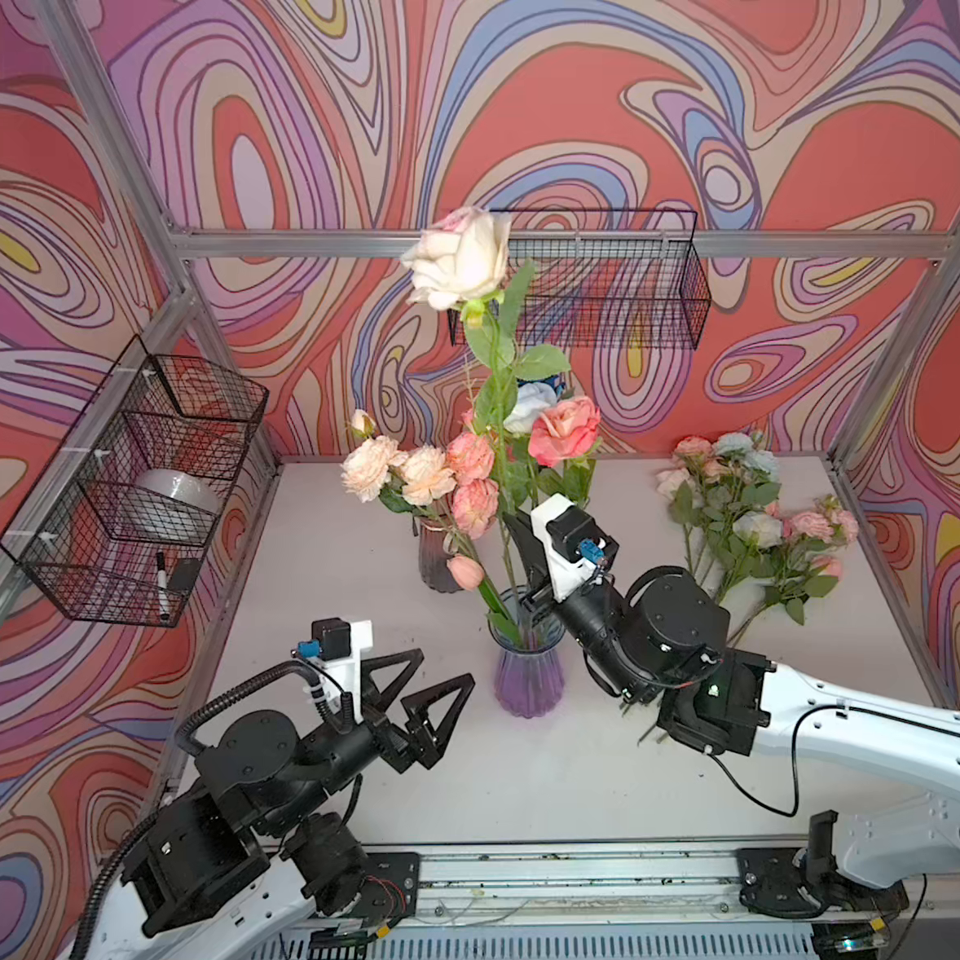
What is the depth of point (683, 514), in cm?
112.8
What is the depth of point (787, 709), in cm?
46.8
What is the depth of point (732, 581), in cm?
101.2
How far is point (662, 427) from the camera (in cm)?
123.9
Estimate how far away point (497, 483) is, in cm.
68.9
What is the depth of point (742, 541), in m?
1.06
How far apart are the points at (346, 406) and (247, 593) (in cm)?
40.2
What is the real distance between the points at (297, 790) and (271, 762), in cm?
5.3
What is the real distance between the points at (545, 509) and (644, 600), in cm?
10.3
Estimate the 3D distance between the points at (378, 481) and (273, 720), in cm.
26.1
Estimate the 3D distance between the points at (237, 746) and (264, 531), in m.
0.72
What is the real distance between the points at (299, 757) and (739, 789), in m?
0.34
